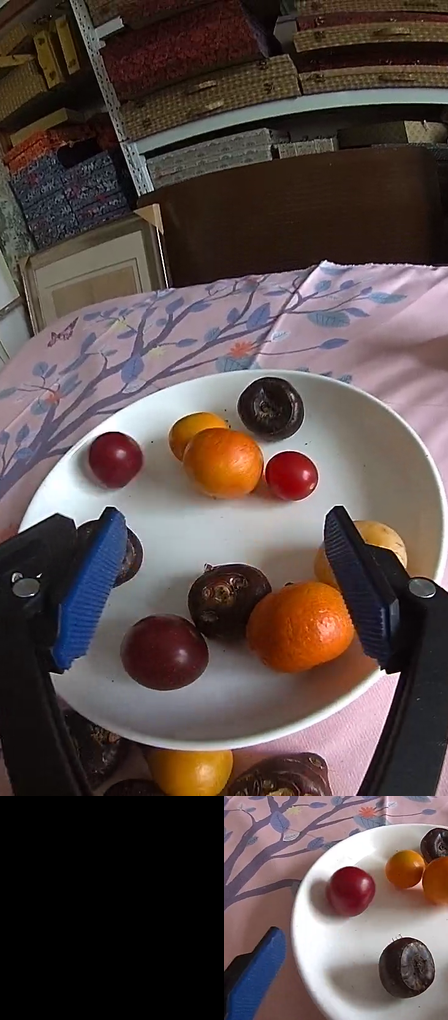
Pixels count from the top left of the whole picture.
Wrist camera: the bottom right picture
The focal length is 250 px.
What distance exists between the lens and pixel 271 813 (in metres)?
0.335

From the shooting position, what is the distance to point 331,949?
0.188 meters

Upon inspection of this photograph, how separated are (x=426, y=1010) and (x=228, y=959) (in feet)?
0.521

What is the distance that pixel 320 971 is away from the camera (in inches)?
6.33

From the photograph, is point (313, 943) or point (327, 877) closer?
point (313, 943)

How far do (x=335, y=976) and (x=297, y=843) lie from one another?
179 mm

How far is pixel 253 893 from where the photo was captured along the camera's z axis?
23.8 cm

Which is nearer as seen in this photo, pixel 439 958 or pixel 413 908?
pixel 439 958

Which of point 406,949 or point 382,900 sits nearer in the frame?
point 406,949

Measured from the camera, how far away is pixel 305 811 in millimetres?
339

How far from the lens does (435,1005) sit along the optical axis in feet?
0.516

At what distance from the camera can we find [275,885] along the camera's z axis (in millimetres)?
243

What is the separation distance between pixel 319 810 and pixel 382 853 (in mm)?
141

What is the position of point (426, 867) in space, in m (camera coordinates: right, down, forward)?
(0.075, -0.032, 0.195)

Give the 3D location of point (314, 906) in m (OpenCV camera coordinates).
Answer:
(-0.017, -0.001, 0.197)

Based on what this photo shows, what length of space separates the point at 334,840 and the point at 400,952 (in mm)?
184

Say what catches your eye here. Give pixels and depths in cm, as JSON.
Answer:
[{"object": "white plate", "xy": [349, 1017], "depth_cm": 13.8}, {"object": "dark chestnut", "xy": [406, 967], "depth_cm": 15.2}]

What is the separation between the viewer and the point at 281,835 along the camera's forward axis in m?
0.301
